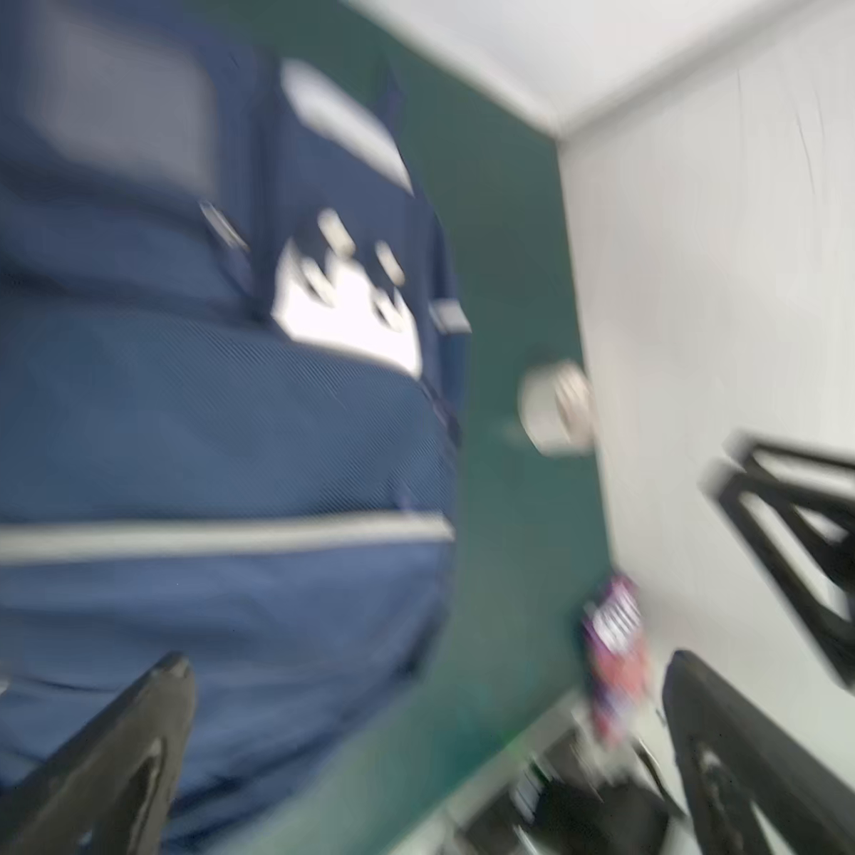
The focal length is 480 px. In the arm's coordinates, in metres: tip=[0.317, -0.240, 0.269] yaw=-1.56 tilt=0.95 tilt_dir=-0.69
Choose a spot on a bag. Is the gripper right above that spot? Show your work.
Bag: pixel (194, 414)
Going straight down, the gripper lands at: (170, 597)
Error right in the picture ≈ 0.003 m
Error up in the picture ≈ 0.079 m
Picture right, in the arm's axes = (cos(yaw), sin(yaw)) = (cos(-1.56), sin(-1.56)) = (0.011, -1.000)
Picture up, in the arm's axes = (-sin(yaw), cos(yaw)) = (1.000, 0.011)
Move = error right × picture right + error up × picture up = 0.003 × (0.011, -1.000) + 0.079 × (1.000, 0.011) = (0.079, -0.002) m
Target = tip + move = (0.317, -0.240) + (0.079, -0.002) = (0.396, -0.242) m
Length of the move = √(0.079² + (-0.002)²) = 0.079 m
Lined up (within 0.02 m)? 0.079 ≥ 0.02, so no
